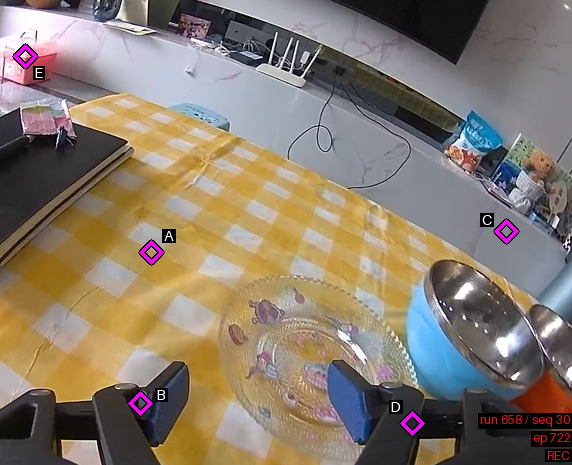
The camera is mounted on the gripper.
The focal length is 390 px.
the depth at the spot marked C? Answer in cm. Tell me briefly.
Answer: Close to 151.4 cm.
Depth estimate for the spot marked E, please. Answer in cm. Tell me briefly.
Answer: 128.2 cm.
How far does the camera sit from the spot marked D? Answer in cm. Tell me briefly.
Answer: Around 7.8 cm.
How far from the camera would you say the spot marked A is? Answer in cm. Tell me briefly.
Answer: Around 28.3 cm.
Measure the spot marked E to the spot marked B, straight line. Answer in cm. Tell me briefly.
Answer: I get 180.8 cm.
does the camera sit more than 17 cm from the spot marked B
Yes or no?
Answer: No
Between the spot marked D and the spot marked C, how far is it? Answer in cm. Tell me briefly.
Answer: That's roughly 171.6 cm.
